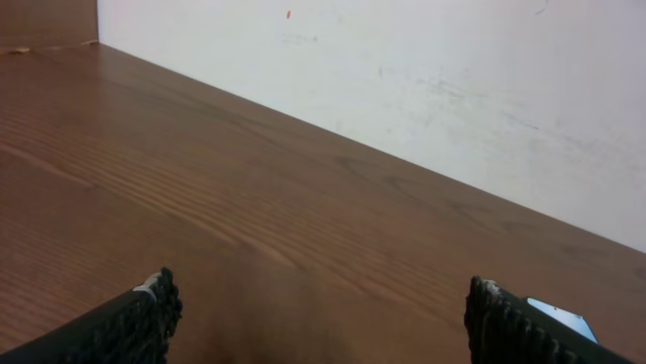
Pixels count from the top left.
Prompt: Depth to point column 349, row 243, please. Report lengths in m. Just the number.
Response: 0.379

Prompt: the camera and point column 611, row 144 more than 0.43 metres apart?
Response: yes

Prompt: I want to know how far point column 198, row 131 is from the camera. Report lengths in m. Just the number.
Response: 0.478

